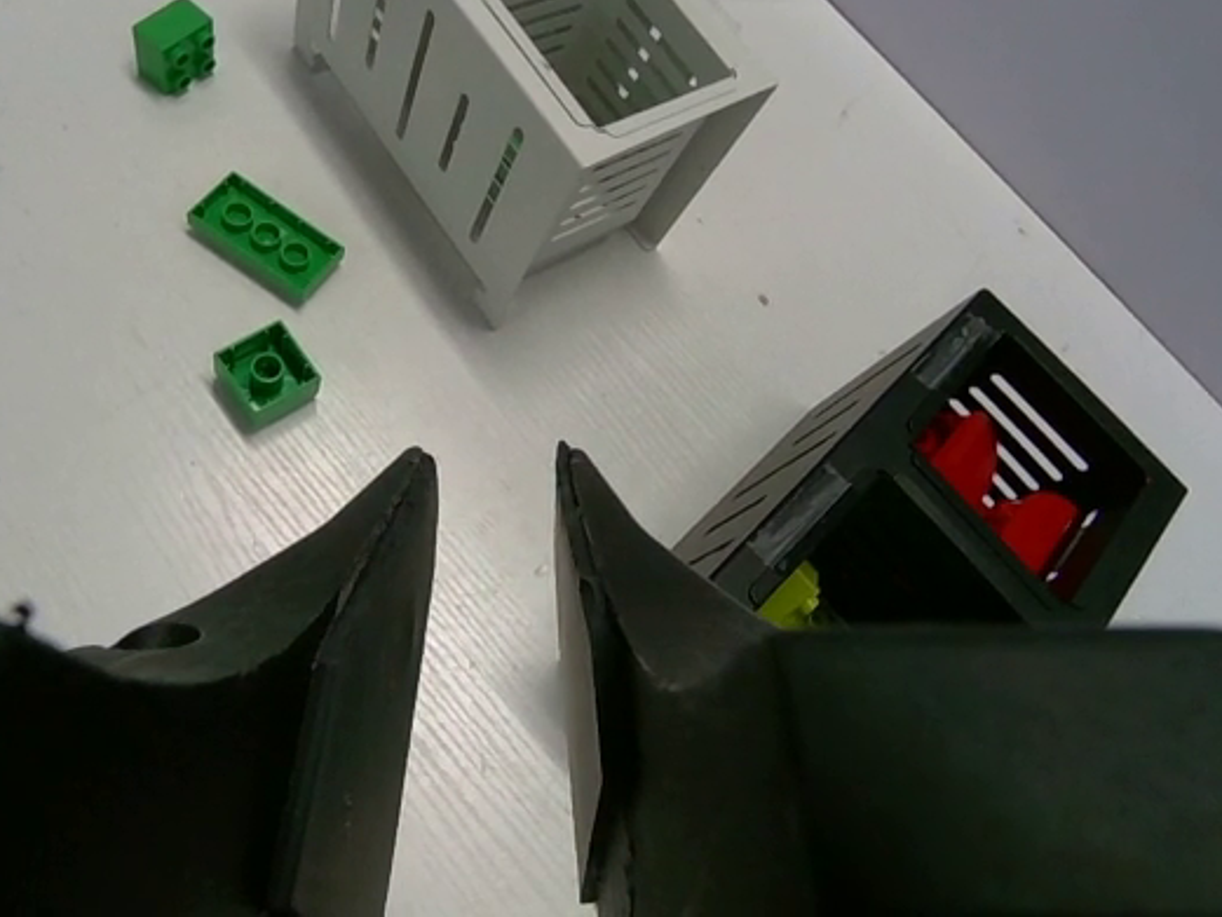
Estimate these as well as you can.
Is the small green block @ (247,226) narrow enough to fit between the fingers when they open to 8 cm? Answer yes or no. yes
Which way along the image's horizontal axis does the white container @ (557,90) need to go to meet the small green block @ (247,226)? Reply with left or right. left
Is the bright green rectangular plastic brick @ (268,378) over 7.5 cm across? Answer yes or no. no
As the frame is displayed, does the black box @ (847,500) sit down or up from the small green block @ (247,226)? down
